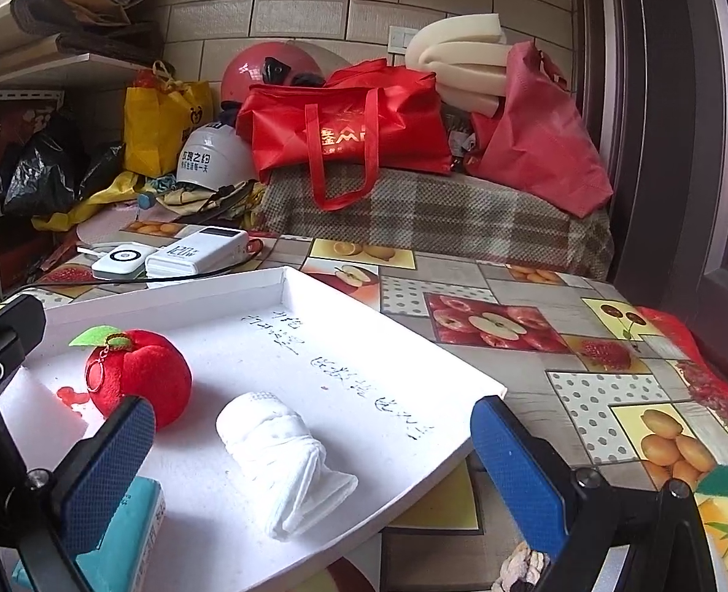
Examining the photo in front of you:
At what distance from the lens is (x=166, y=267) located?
35.2 cm

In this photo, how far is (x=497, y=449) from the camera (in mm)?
94

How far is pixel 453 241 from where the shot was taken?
0.71 meters

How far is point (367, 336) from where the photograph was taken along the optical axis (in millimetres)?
308

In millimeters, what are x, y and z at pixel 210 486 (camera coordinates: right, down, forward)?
(-77, 100, 168)

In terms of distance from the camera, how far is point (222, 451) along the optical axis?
192 mm

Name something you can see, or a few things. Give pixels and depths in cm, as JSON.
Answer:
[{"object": "rolled white cloth", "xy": [282, 454], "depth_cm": 15.5}, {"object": "white tray", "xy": [377, 326], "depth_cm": 30.2}]

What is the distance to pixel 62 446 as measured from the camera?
0.13 metres

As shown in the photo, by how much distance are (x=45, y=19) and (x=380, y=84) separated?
69.7 centimetres

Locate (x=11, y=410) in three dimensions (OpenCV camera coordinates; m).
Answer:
(-0.168, 0.059, 0.118)

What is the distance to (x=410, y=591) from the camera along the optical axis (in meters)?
0.13

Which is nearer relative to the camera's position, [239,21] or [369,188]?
[369,188]

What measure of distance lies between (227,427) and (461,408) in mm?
152

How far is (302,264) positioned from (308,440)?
36.7cm

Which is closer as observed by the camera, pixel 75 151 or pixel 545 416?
pixel 545 416

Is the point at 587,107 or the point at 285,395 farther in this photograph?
the point at 587,107

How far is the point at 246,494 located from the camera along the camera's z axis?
16.9 centimetres

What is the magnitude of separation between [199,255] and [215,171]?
46.0cm
